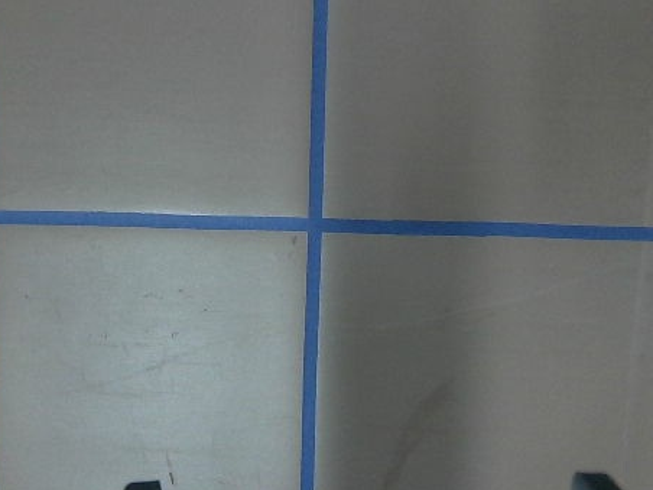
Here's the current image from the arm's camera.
[INFO] camera range to the spot at pixel (161, 349): 19.1in.
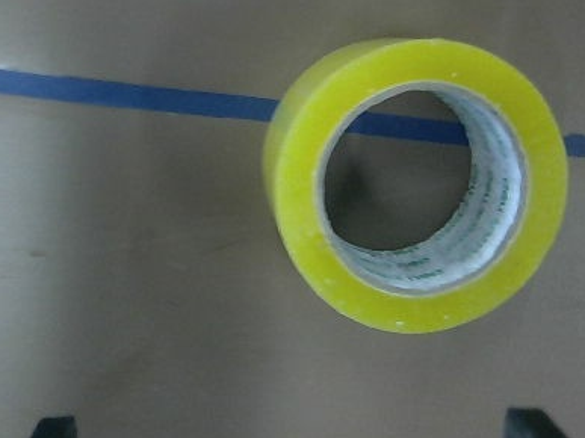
[INFO] camera range to the spot at pixel (251, 70): 10.7in.
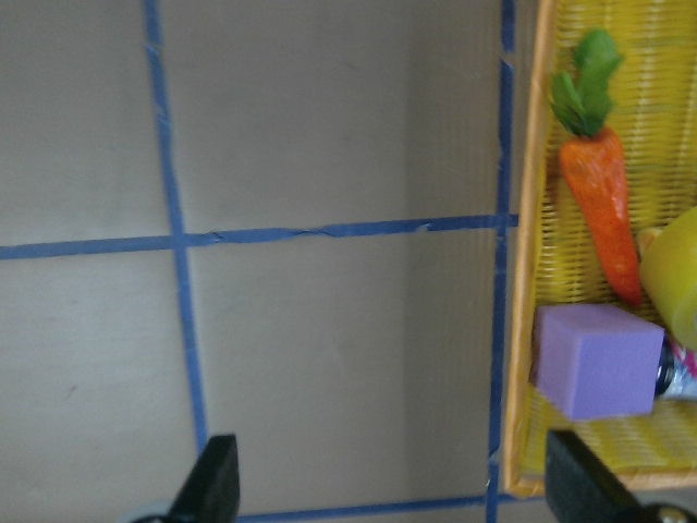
[INFO] camera range to the spot at pixel (358, 45): 13.3in.
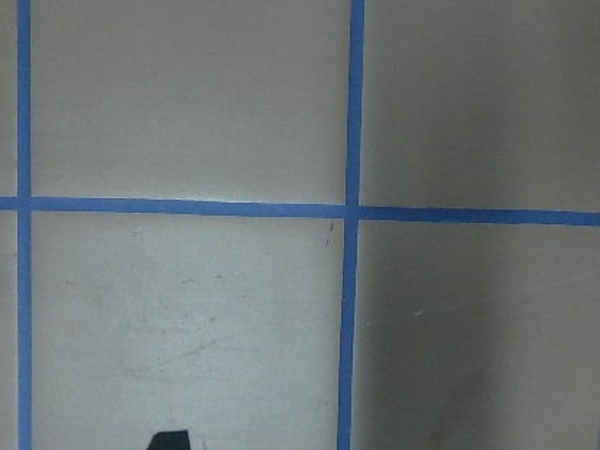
[INFO] camera range to the spot at pixel (166, 68): 18.9in.
